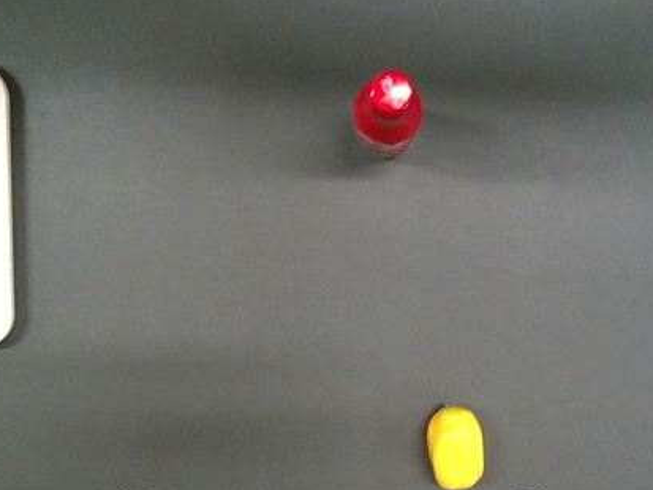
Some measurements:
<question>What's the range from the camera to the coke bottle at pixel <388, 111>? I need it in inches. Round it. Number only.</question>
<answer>15</answer>
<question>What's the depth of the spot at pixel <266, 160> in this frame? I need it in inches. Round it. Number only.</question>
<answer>23</answer>
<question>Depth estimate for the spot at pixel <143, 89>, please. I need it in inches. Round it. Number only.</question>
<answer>23</answer>
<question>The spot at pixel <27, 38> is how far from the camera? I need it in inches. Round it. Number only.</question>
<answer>23</answer>
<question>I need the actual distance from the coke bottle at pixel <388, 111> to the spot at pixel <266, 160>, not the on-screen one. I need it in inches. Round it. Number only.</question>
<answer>8</answer>
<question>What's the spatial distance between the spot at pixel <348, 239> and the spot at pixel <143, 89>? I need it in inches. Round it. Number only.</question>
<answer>9</answer>
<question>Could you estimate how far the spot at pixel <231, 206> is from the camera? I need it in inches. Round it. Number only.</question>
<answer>23</answer>
